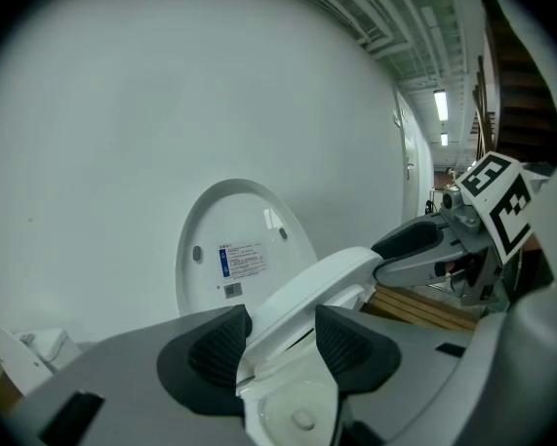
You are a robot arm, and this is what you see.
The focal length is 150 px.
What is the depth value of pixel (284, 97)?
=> Estimated at 20.8 inches.
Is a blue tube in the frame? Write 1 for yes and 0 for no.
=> 0
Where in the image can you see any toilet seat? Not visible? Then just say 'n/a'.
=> (330, 272)
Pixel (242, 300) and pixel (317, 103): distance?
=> Somewhere around 35.9 inches.
